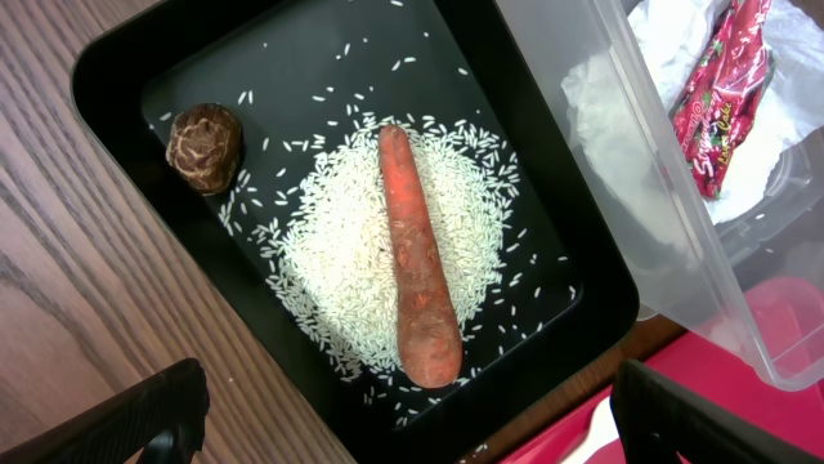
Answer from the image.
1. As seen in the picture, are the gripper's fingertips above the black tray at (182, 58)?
No.
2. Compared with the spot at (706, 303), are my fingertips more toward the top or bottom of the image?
The fingertips are nearer the bottom of the image than the spot at (706, 303).
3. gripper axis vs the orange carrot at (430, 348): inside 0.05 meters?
No
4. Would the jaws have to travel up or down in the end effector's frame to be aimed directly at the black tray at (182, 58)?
It's up in the gripper's frame.
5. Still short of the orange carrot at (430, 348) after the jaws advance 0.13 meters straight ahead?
No
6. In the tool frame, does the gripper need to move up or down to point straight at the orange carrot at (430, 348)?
Move down.
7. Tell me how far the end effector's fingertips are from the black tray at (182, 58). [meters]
It's 0.203 meters.
